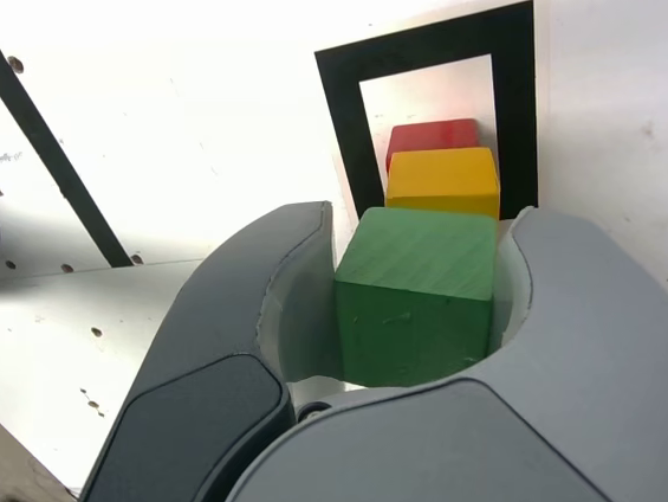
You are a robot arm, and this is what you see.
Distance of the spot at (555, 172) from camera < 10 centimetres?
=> No.
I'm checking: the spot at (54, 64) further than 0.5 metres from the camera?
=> No.
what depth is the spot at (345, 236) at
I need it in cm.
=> 27.8 centimetres.
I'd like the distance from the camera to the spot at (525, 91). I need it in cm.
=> 21.1 centimetres.
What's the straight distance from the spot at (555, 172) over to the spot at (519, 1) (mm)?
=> 83 millimetres.
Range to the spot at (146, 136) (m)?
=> 0.263 metres.
